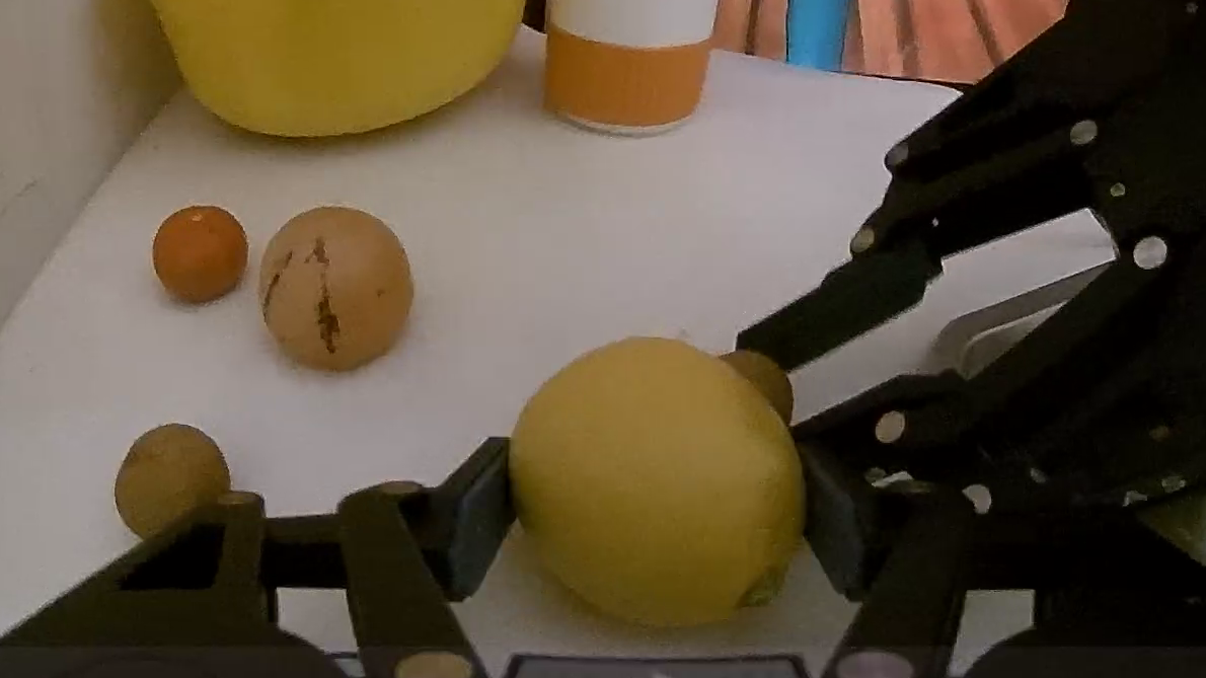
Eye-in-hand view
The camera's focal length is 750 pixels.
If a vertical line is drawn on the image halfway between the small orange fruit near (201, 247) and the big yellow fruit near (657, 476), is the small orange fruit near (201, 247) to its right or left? Left
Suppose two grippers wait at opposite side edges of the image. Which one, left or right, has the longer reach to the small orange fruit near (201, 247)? Right
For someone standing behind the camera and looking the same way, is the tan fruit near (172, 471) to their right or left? Left
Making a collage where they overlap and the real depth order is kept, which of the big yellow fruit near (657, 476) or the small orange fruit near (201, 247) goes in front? The big yellow fruit
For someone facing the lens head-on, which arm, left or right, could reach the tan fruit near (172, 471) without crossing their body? Right
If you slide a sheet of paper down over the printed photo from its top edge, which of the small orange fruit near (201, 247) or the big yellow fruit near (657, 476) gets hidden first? The small orange fruit
